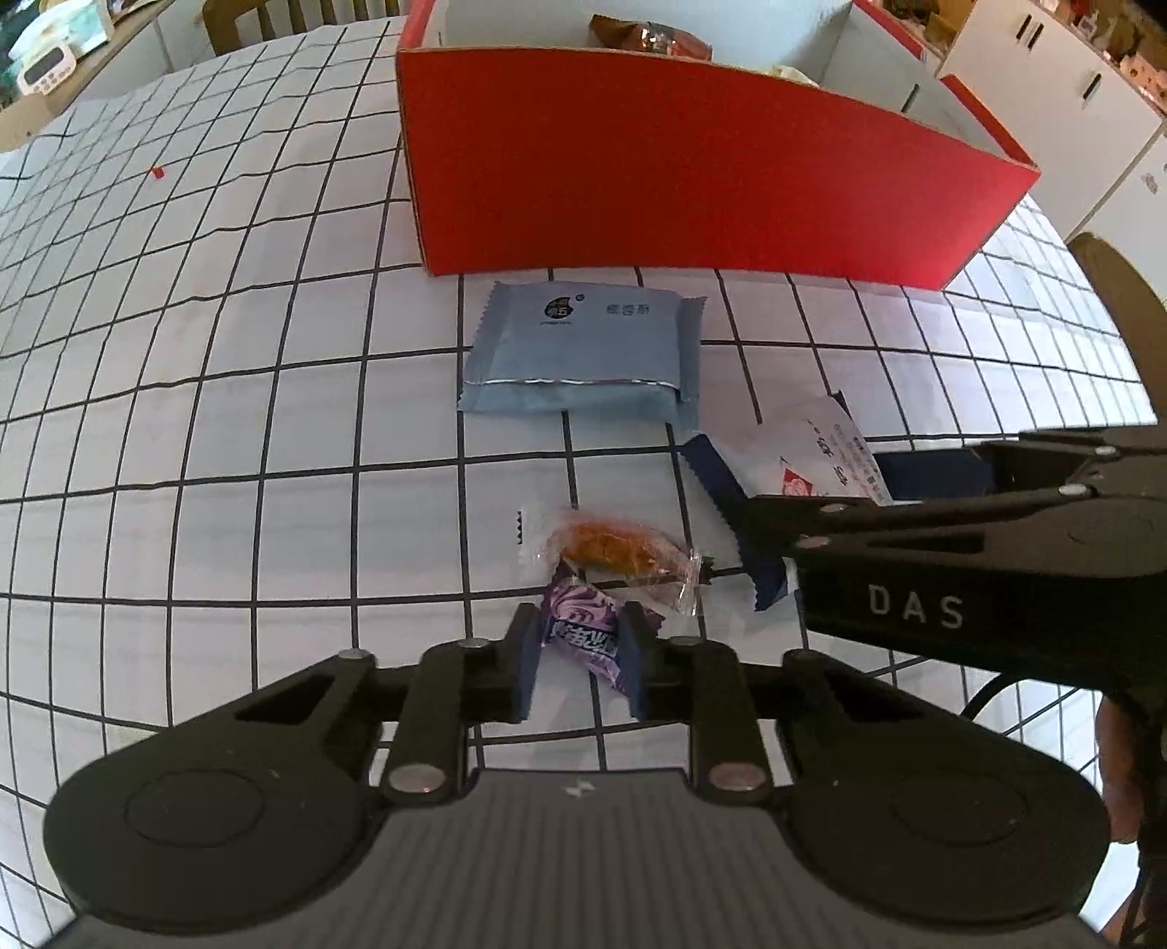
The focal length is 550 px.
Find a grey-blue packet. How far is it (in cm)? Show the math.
Position in the image: (553, 347)
Edge pixels: (475, 342), (698, 361)
Apparent size = sqrt((698 - 475)^2 + (361 - 342)^2) = 224 px
Actual size: about 8.2 cm
Depth = focal length * actual size / apparent size = 550 * 8.2 / 224 = 20.1 cm
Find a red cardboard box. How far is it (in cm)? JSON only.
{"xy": [545, 152], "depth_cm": 15.8}
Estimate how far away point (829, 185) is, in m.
0.17
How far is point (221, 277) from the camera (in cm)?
20.7
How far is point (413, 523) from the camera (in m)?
0.18
